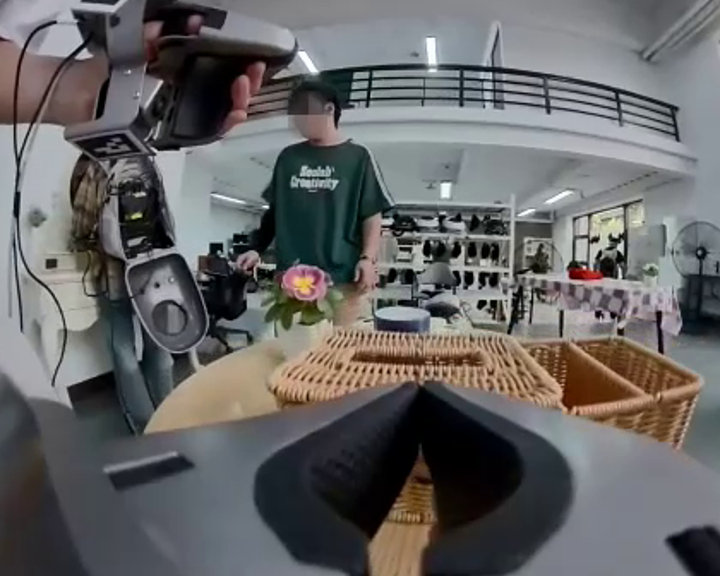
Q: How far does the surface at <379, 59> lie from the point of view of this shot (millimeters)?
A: about 4795mm
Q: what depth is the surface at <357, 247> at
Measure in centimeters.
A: about 119.8cm
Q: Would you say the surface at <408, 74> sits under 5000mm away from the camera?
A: yes
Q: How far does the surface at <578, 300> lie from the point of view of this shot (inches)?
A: about 51.1in
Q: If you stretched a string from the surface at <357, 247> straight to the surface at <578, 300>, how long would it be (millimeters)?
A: about 1447mm
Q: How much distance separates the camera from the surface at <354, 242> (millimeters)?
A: about 1184mm
